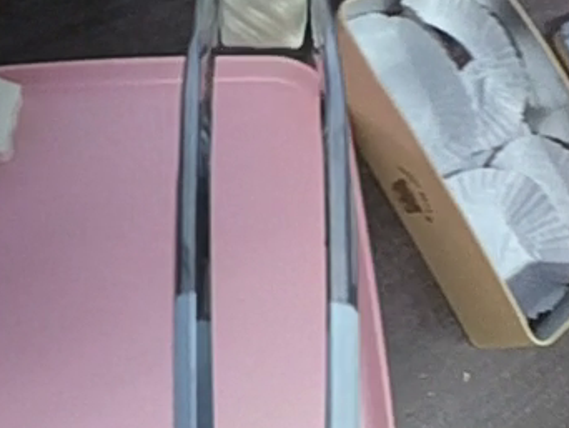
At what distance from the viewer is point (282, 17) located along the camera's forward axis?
12.4 centimetres

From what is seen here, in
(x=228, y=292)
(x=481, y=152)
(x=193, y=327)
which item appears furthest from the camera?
(x=481, y=152)

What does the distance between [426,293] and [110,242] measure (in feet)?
0.525

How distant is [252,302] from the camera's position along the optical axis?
255 millimetres

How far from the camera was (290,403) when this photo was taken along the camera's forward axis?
0.248 metres

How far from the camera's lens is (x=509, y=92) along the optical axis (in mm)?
316

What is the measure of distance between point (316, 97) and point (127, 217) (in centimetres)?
11.5

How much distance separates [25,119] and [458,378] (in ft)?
0.835

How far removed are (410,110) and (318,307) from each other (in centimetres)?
11.9

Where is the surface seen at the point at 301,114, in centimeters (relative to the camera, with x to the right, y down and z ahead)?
(0.9, -5.1, 28.3)

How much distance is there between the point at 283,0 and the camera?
0.124 meters

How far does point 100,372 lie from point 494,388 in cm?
20.4

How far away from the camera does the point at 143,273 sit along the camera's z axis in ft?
0.802

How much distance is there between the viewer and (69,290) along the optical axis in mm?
233

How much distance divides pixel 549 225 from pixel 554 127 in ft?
0.213

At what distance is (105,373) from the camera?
229mm

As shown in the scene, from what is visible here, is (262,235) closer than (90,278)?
No

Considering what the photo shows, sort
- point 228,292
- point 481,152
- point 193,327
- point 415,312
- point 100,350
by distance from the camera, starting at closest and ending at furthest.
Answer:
point 193,327 < point 100,350 < point 228,292 < point 415,312 < point 481,152

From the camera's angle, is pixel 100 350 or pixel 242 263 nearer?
pixel 100 350

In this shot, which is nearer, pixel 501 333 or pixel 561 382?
pixel 501 333

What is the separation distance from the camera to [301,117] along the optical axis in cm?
28.3

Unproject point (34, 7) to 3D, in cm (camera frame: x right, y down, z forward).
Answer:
(-13.0, -10.9, 25.9)

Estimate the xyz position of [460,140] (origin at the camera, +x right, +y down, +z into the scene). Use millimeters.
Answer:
(96, -40, 293)
